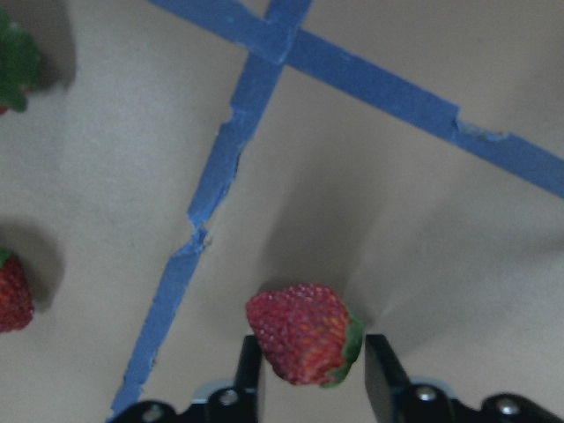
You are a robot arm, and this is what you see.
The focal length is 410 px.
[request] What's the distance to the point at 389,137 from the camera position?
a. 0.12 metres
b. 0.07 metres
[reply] a
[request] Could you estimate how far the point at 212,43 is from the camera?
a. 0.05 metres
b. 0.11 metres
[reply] b
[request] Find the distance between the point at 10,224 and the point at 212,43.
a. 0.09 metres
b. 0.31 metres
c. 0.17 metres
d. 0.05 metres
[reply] a
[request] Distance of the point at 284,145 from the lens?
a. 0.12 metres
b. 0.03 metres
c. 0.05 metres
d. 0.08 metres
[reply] a
